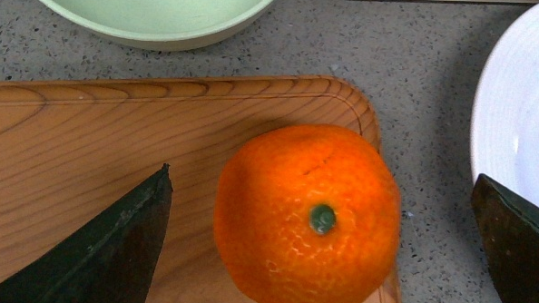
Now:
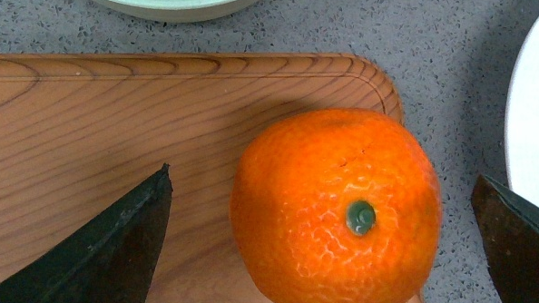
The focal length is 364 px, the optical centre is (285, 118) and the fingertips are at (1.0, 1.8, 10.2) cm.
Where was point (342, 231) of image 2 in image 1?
[306, 231]
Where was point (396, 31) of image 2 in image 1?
[373, 53]
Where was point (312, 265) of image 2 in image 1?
[279, 261]
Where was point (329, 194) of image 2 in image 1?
[294, 199]
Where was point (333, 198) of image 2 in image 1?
[298, 202]
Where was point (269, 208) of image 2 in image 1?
[242, 211]
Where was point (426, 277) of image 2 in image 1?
[385, 273]
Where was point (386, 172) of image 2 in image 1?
[344, 179]
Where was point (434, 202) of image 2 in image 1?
[389, 206]
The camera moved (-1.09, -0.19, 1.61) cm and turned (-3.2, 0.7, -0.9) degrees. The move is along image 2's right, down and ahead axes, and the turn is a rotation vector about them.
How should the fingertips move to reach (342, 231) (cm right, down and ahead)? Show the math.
In image 1: (306, 231)
Lens distortion: small
Without the rotation = (306, 231) rotated by (3.2, -0.7, 0.9) degrees = (300, 209)
Parallax in x = 300 - 342 = -42 px
Pixels from centre = 300 - 285 = 15 px
Depth = (focal length * move right - pixels from centre * move ahead) / parallax = (364 * (-1.09) - 15 * 1.61) / (-42) = (-396.76 - 24.15) / (-42) = -420.91 / (-42) = 10.0 cm
Right of the camera = (x - centre x) * depth / focal length = (342 - 285) * 10.0 / 364 = 1.6 cm
Down from the camera = (y - centre y) * depth / focal length = (231 - 118) * 10.0 / 364 = 3.1 cm
Offset = (right, down, depth) - fingertips = (1.6, 3.1, 10.0) - (1.0, 1.8, 10.2) = (0.6, 1.3, -0.2) cm
Between the fingers? maybe
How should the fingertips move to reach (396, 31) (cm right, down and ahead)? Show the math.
In image 1: (373, 53)
Lens distortion: small
Without the rotation = (373, 53) rotated by (3.2, -0.7, 0.9) degrees = (370, 33)
Parallax in x = 370 - 396 = -26 px
Pixels from centre = 370 - 285 = 85 px
Depth = (focal length * move right - pixels from centre * move ahead) / parallax = (364 * (-1.09) - 85 * 1.61) / (-26) = (-396.76 - 136.85) / (-26) = -533.61 / (-26) = 20.5 cm
Right of the camera = (x - centre x) * depth / focal length = (396 - 285) * 20.5 / 364 = 6.3 cm
Down from the camera = (y - centre y) * depth / focal length = (31 - 118) * 20.5 / 364 = -4.9 cm
Offset = (right, down, depth) - fingertips = (6.3, -4.9, 20.5) - (1.0, 1.8, 10.2) = (5.3, -6.7, 10.3) cm
Between the fingers? no
